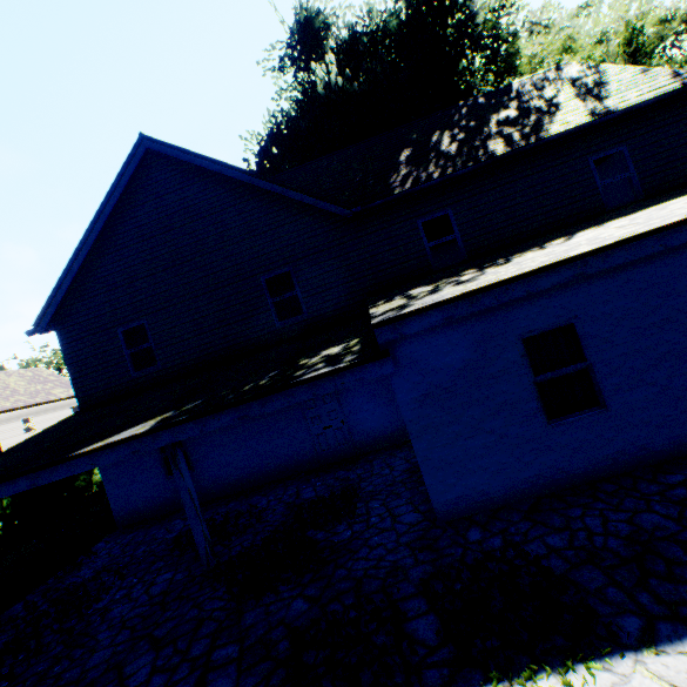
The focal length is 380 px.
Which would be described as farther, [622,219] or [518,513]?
[622,219]

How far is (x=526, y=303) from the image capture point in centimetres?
596

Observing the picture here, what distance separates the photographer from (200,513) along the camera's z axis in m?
7.35

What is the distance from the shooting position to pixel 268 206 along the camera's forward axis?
11454 millimetres

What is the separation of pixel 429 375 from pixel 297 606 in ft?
12.7

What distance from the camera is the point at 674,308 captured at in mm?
5728

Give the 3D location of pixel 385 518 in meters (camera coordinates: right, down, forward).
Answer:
(0.78, 3.23, 7.02)

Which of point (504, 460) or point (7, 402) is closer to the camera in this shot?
point (504, 460)

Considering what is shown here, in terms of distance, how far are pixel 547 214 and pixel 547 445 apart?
7.45m

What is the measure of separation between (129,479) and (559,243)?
45.1 feet

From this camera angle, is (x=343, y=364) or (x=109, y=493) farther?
(x=109, y=493)

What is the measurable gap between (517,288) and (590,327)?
1.28 metres

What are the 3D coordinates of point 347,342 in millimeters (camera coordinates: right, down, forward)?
(78, -27, 7884)

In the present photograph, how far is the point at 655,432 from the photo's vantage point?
19.1 ft

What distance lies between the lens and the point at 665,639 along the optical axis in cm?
328

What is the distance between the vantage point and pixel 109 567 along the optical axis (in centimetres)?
917

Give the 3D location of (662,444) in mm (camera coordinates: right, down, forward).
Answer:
(4933, 1557, 5814)

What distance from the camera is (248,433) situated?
38.6 ft

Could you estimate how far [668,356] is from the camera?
5.76 m

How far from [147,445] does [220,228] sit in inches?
288

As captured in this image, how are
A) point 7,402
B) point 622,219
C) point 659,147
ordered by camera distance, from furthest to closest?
point 7,402 > point 659,147 > point 622,219

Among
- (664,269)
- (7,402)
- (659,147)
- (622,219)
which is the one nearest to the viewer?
(664,269)

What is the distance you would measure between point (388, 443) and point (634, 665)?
8.20m
